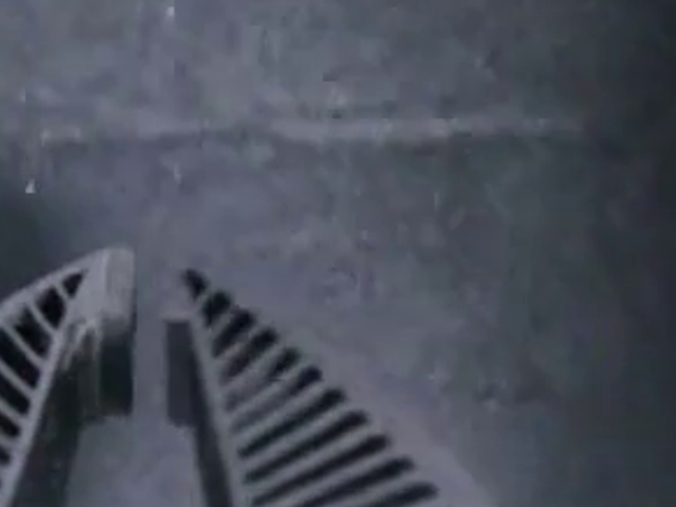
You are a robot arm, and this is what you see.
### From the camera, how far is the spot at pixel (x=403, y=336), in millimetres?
Depth: 159 millimetres.

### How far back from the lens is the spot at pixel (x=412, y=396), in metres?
0.158 metres or so.

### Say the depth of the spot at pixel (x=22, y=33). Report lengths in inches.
The camera is 6.1 inches from the spot at pixel (x=22, y=33).

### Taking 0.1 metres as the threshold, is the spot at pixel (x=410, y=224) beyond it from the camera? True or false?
true

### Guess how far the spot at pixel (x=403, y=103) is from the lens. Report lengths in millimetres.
About 164 millimetres from the camera.

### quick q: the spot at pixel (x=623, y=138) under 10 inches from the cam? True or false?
true

